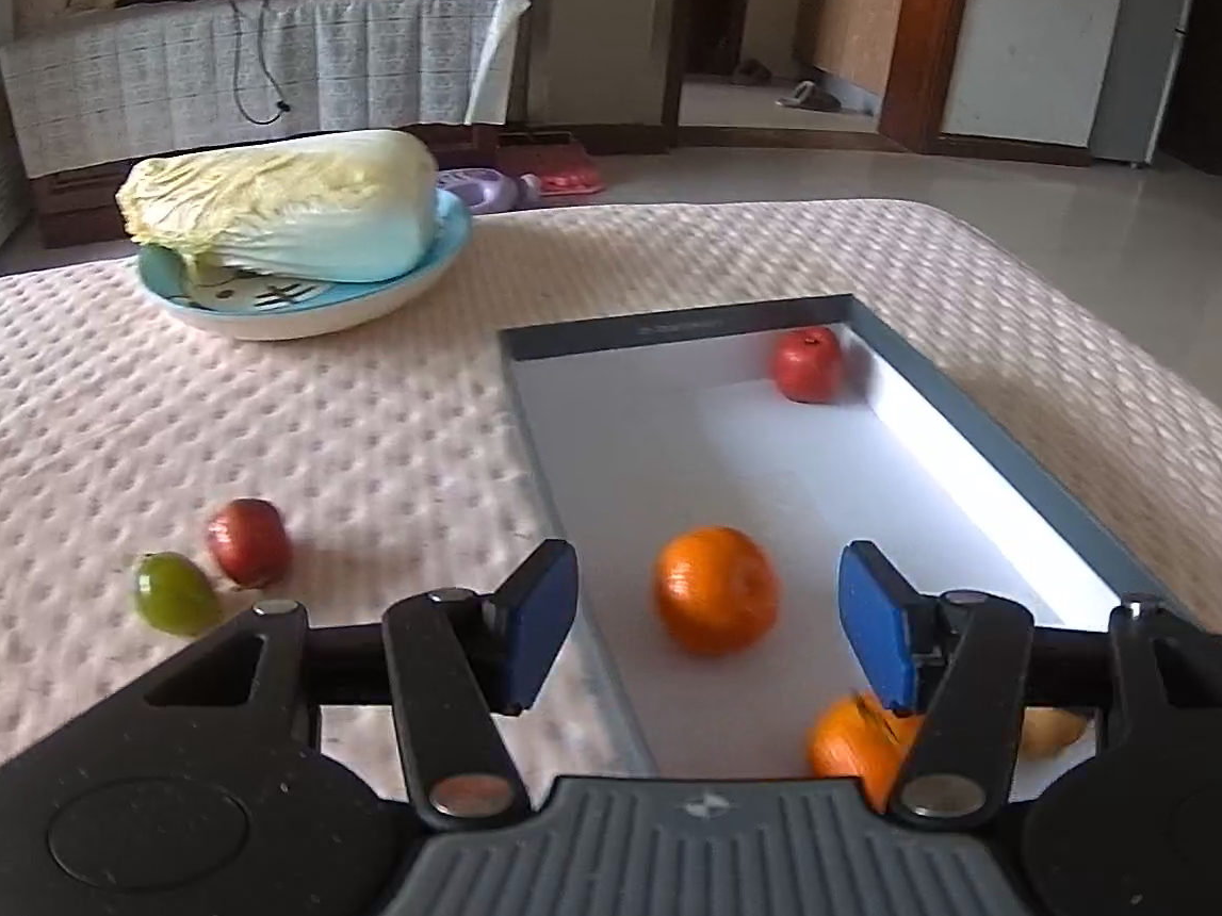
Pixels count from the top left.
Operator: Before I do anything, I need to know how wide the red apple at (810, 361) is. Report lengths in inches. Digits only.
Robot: 1.4
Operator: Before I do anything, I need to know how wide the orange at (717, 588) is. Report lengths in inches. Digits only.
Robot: 1.5
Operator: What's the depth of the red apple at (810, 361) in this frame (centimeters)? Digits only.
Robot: 35.5
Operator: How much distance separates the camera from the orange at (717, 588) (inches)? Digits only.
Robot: 8.8
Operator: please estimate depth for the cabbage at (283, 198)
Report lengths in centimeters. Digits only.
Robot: 36.8
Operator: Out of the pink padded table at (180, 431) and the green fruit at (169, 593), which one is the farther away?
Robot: pink padded table
